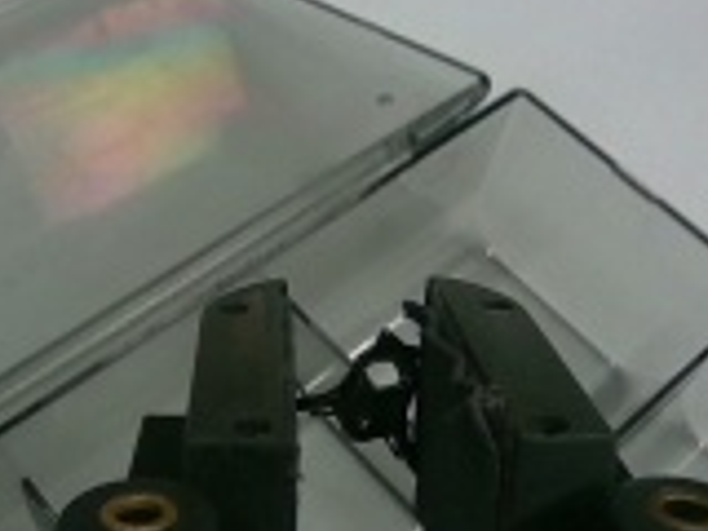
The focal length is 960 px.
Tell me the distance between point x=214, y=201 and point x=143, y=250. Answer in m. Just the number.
0.022
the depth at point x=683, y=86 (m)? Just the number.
0.277
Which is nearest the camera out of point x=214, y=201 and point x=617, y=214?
point x=617, y=214
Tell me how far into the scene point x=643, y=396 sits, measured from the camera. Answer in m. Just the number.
0.211
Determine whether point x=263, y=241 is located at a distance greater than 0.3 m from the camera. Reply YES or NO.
NO
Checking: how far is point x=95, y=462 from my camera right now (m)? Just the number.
0.174
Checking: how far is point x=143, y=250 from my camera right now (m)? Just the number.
0.214
